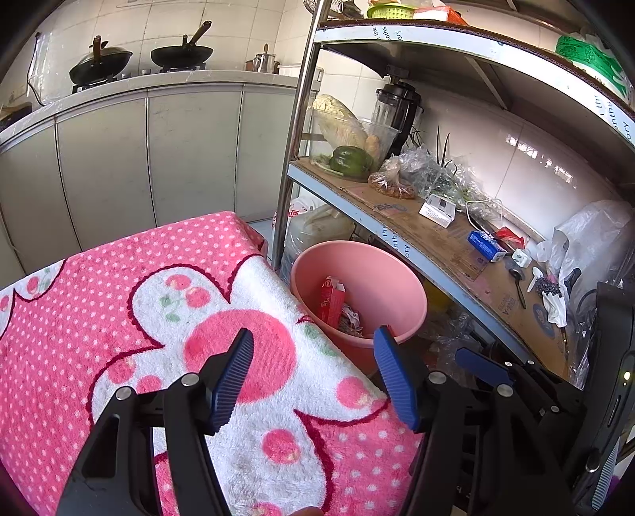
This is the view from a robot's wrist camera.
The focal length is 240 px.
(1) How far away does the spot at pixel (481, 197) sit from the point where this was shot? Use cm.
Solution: 55.8 cm
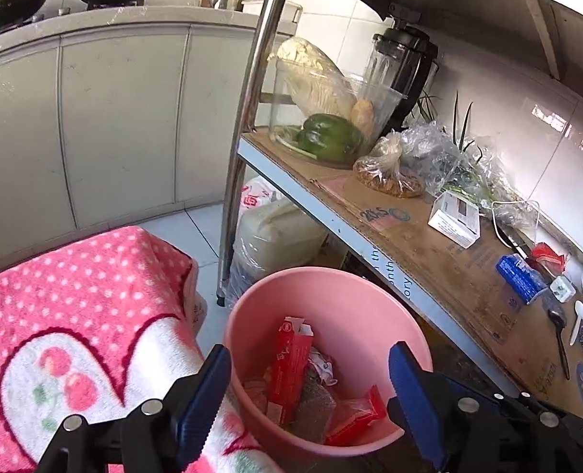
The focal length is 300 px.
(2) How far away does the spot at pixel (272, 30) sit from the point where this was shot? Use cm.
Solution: 43.5 cm
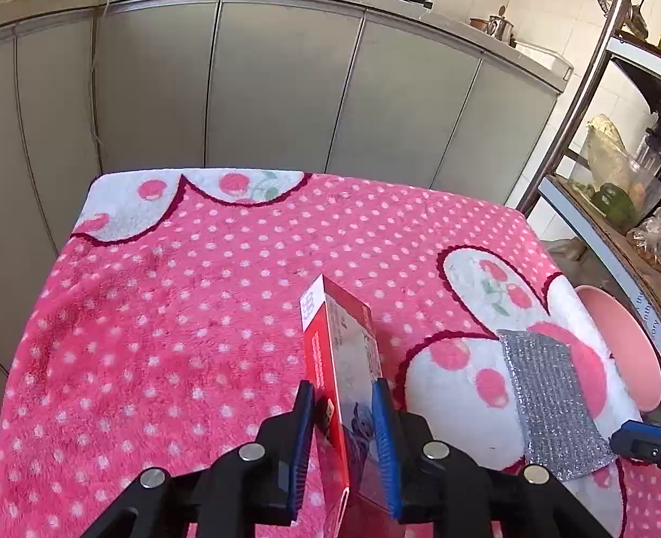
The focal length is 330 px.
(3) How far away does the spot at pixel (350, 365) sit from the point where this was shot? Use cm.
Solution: 12.8 cm
